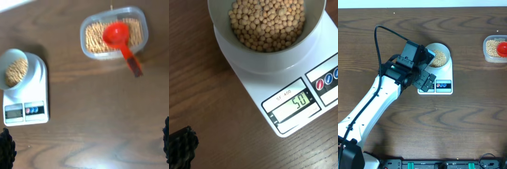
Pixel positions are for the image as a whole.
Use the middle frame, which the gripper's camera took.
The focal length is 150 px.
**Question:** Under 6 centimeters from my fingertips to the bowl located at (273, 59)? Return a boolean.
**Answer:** False

